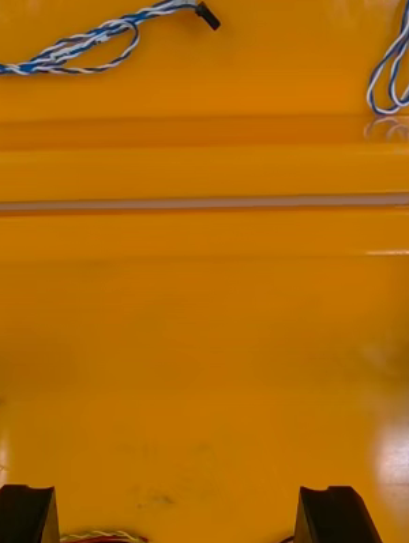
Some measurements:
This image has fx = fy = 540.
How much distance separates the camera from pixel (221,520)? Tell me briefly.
27.8 cm from the camera.
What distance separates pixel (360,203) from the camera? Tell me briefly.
Around 16.6 cm.
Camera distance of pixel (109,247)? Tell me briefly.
Roughly 16.3 cm.
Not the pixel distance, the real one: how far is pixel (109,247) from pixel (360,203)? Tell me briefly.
Best guess: 7.8 cm.
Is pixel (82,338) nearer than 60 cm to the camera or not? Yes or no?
Yes
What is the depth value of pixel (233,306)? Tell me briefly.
Approximately 24.1 cm.
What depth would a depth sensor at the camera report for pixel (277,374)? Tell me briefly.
It's 25.4 cm away.
